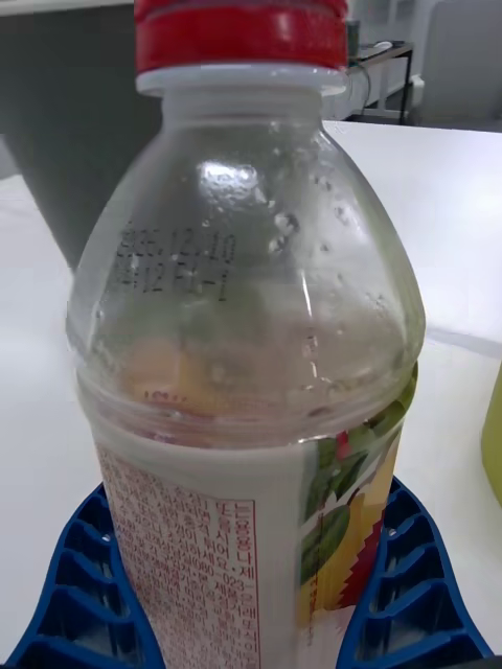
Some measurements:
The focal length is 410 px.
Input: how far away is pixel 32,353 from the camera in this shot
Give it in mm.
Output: 356mm
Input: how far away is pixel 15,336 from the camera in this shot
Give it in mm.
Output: 379mm
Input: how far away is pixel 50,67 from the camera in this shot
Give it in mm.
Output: 156mm
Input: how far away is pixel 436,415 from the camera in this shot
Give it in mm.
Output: 273mm
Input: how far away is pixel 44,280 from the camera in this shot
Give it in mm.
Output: 454mm
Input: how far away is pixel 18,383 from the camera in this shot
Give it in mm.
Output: 328mm
